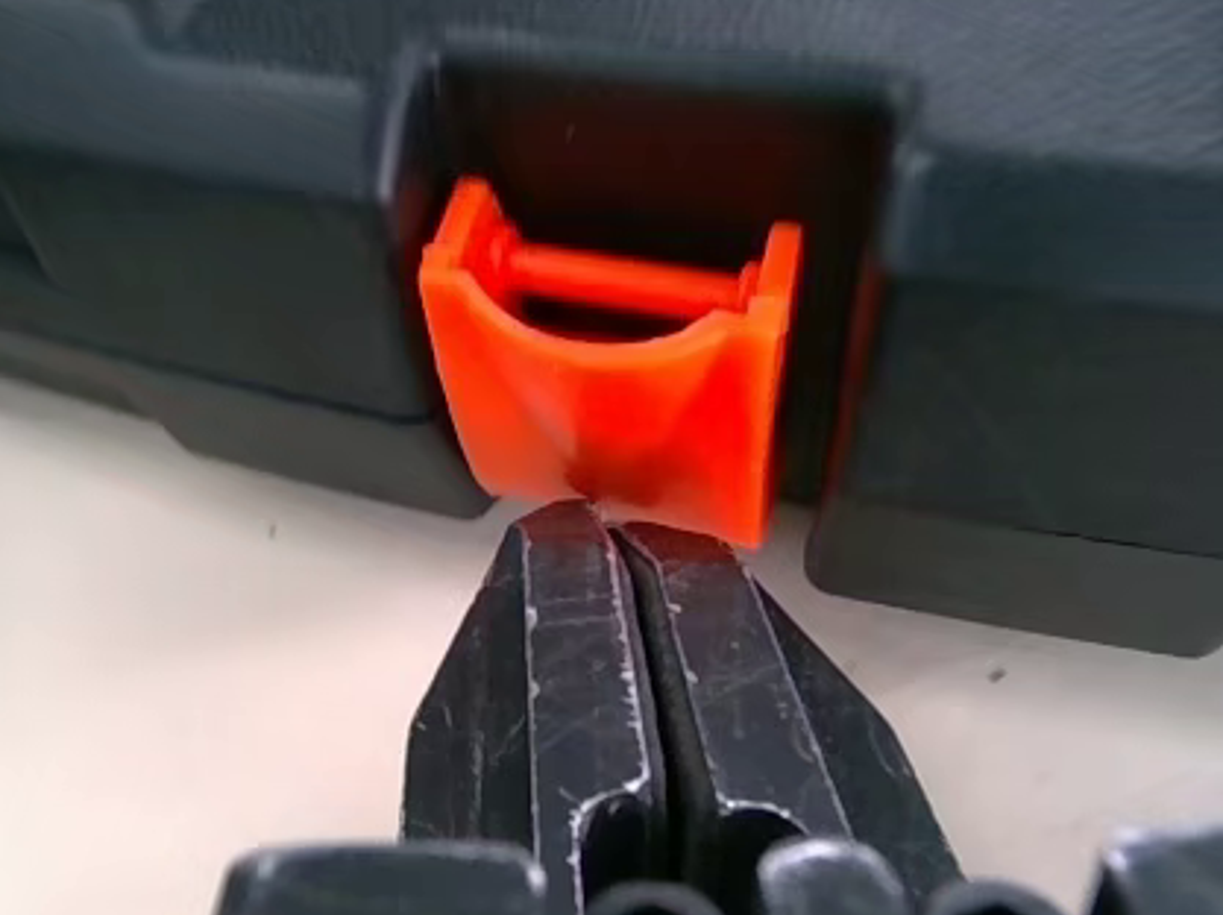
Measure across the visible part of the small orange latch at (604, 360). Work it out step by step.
Physical span ≈ 2.6 cm
Endpoints: (429, 336), (781, 386)
Apparent span = √((781 − 429)² + (386 − 336)²) = 356 px
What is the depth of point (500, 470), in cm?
9.5
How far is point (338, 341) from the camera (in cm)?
9.6
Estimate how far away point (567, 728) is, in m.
0.064
